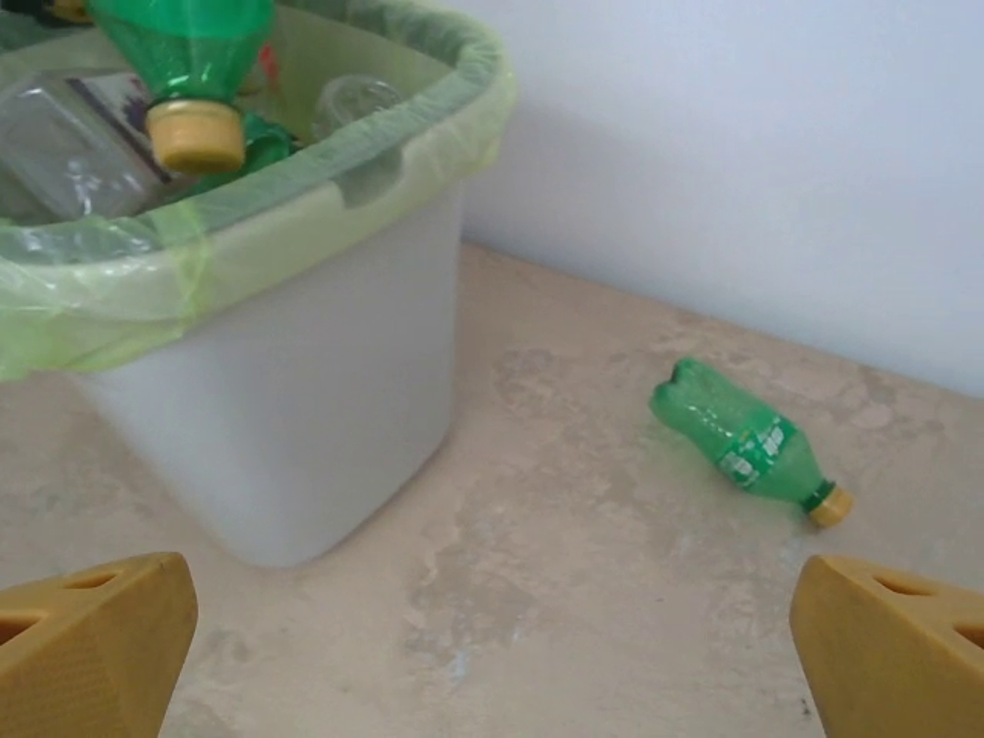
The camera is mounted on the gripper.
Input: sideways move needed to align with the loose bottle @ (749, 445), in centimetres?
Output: 18.7 centimetres to the right, roughly.
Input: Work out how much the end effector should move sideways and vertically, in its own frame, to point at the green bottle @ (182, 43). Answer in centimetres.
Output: The gripper should go 11.5 centimetres to the left and 7.9 centimetres up.
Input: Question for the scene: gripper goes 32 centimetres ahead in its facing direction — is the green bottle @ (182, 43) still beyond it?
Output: no
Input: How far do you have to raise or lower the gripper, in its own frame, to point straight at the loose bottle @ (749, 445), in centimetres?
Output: The gripper's vertical error to the loose bottle @ (749, 445), expressed in its own frame, is 17.9 centimetres down.
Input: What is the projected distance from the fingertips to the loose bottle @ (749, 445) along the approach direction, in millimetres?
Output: 302 millimetres forward.
